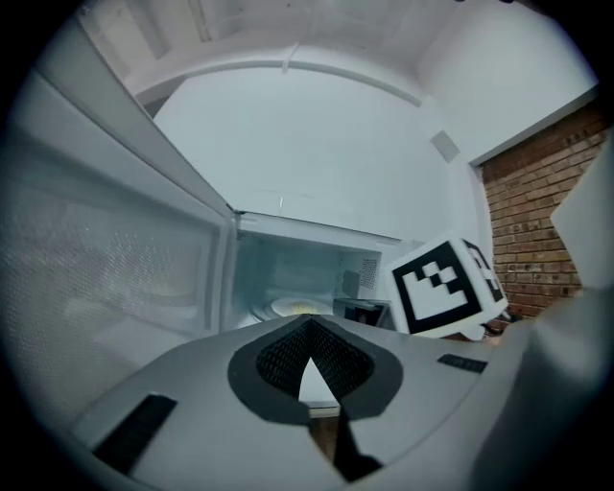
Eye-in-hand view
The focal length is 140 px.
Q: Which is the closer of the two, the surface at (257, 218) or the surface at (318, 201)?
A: The surface at (257, 218).
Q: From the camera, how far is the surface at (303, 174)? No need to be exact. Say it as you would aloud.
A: Sixty-two centimetres.
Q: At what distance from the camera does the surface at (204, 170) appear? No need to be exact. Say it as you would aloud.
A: Fifty-eight centimetres.
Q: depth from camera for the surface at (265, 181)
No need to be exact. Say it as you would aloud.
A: Sixty centimetres.
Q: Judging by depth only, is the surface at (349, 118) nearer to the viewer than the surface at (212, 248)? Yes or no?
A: No.
